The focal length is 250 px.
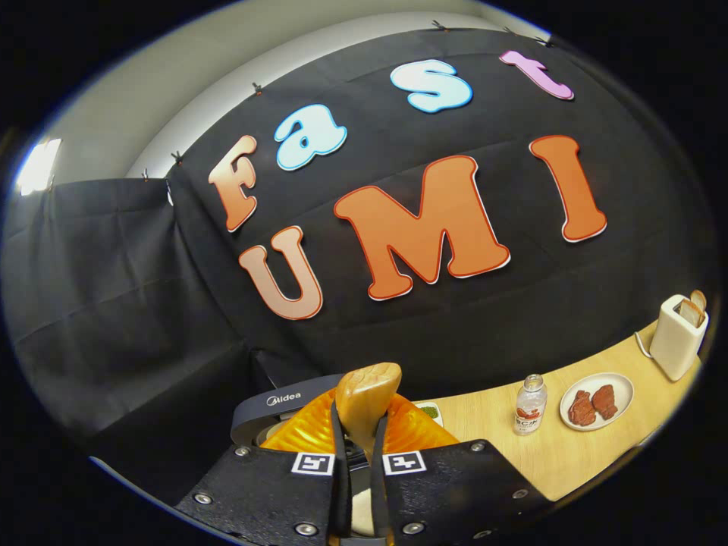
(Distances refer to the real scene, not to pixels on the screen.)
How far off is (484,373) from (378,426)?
2.118 feet

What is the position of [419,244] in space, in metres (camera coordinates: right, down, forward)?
(0.128, -0.074, 0.547)

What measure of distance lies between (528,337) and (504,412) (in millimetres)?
228

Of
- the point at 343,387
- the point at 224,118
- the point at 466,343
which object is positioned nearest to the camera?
the point at 343,387

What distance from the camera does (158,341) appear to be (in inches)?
21.42

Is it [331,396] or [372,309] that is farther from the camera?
[372,309]

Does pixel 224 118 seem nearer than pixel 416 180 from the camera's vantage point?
No

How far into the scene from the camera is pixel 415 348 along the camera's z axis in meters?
0.63

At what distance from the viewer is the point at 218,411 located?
0.59m

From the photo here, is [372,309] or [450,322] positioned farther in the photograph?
[372,309]

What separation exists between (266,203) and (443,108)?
1.881 ft

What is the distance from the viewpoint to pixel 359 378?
103mm

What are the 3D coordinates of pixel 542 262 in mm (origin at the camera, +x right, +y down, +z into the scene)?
(425, -30, 468)

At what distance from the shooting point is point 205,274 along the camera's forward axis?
2.671 ft

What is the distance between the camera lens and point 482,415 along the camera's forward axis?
45.2cm

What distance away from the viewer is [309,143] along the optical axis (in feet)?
1.88

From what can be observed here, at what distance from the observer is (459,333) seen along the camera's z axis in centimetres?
57.8

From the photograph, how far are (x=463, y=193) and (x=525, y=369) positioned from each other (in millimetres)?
568

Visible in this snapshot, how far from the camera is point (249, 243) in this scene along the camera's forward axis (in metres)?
0.71

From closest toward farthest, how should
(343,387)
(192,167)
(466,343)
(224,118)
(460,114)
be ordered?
(343,387), (460,114), (466,343), (224,118), (192,167)

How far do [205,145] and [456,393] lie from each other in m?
1.35

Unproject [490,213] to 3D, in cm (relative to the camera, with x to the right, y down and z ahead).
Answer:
(28.5, -15.3, 48.3)

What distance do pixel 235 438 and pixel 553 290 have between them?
0.70 meters
